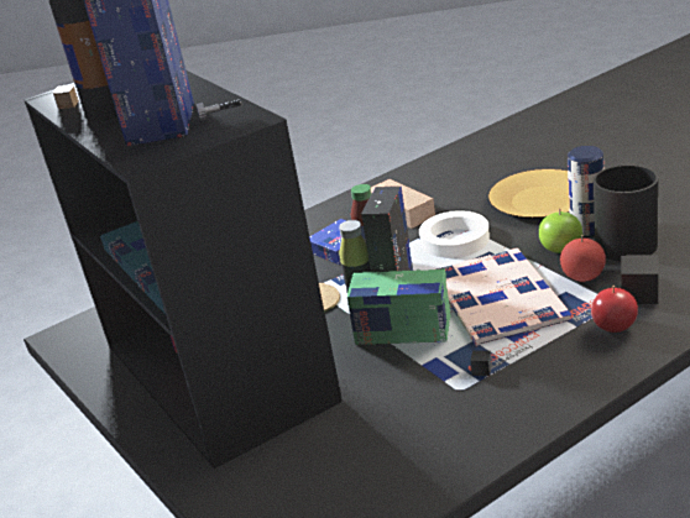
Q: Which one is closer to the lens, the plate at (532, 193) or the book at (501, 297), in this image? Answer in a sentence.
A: The book is in front.
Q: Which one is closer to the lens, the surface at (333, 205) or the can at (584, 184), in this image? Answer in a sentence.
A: The can at (584, 184) is in front.
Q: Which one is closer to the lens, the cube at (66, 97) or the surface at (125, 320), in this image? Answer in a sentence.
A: The cube at (66, 97) is in front.
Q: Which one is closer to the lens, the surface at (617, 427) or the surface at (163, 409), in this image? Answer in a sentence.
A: The surface at (163, 409) is in front.
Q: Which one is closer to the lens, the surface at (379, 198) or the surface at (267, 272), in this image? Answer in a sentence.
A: The surface at (267, 272) is in front.
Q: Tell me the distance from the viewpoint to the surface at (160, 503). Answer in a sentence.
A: Its depth is about 2.10m.
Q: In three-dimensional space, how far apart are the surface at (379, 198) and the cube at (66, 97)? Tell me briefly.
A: Straight line: 0.43m.
